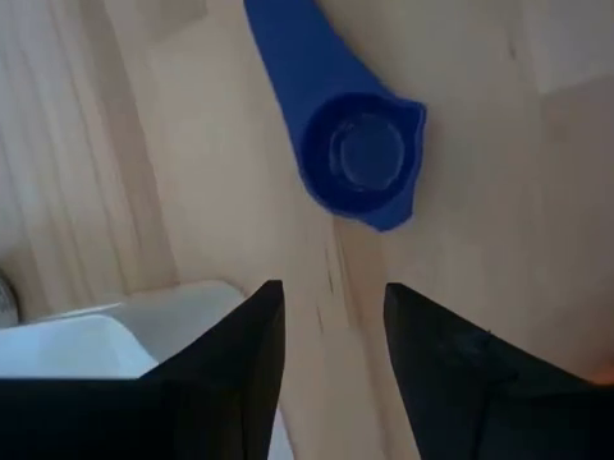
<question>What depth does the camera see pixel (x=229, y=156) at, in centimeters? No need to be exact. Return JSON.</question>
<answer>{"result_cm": 21}</answer>
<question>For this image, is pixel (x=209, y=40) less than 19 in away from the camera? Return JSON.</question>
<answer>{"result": true}</answer>
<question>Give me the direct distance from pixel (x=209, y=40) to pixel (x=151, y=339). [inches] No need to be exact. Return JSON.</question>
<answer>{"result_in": 6}</answer>
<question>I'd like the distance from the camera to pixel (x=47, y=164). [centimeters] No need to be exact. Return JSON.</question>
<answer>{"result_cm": 26}</answer>
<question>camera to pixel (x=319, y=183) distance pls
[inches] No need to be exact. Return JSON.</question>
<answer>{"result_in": 7}</answer>
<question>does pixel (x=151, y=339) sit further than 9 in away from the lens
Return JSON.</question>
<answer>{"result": false}</answer>
